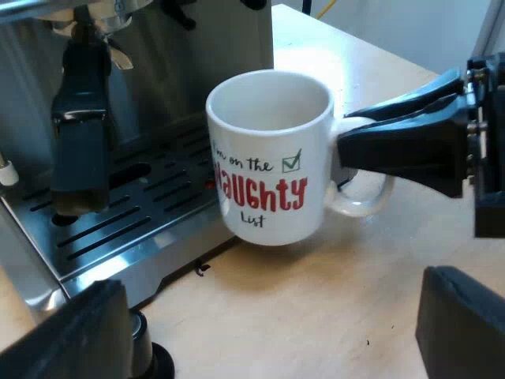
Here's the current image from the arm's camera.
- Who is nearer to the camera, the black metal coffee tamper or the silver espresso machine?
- the silver espresso machine
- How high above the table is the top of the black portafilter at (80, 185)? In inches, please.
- 7.7 in
